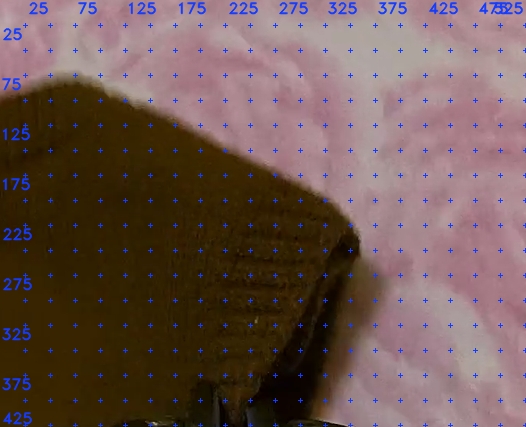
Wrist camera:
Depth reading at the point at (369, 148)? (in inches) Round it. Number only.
8
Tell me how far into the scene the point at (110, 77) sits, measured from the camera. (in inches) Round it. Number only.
11
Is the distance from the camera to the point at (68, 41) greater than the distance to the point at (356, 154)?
yes
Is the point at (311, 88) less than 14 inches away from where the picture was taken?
yes
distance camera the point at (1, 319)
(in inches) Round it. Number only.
7
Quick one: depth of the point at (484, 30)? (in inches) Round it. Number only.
9
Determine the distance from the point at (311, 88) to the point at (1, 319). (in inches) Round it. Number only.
6
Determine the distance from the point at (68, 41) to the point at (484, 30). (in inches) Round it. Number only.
9
